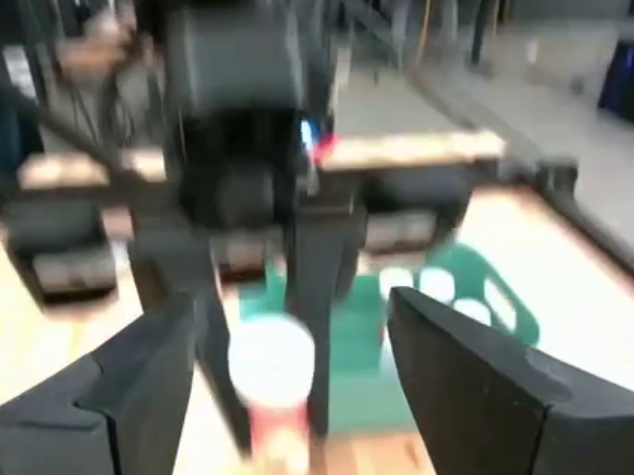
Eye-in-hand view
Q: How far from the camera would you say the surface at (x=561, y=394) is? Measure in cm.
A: The depth is 6.8 cm.
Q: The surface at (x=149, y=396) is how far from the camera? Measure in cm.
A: The depth is 6.9 cm.
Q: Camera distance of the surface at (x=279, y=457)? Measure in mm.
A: The depth is 158 mm.
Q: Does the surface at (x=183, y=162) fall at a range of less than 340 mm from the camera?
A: yes
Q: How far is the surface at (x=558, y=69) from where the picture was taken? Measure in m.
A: Depth: 4.043 m.
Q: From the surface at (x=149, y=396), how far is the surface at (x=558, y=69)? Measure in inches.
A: About 181.4 in.
